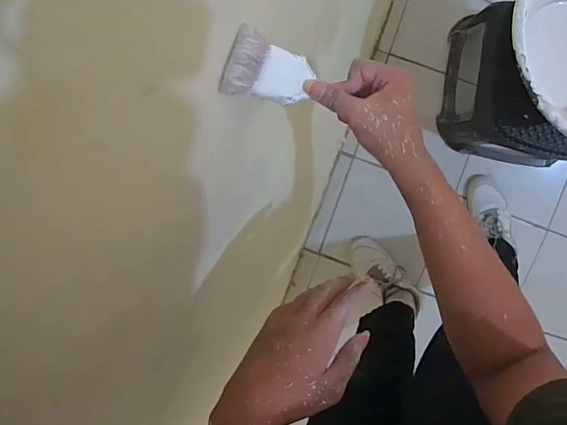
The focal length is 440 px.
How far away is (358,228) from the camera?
3.996 feet

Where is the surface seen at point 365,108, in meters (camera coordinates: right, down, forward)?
(0.073, -0.092, 0.378)

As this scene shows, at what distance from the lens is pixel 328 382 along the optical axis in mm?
334

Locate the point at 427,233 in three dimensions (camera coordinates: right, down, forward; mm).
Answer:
(135, 21, 396)

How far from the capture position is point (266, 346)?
360 millimetres

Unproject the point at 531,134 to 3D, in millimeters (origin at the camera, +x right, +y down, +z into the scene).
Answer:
(427, -131, 658)

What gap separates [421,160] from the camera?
38.9 cm

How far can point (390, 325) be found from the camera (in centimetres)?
100.9

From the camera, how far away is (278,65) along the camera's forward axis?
381 millimetres

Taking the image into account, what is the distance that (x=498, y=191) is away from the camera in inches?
42.10

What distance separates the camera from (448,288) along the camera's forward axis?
39.2 centimetres

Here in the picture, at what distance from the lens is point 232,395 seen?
32.9cm
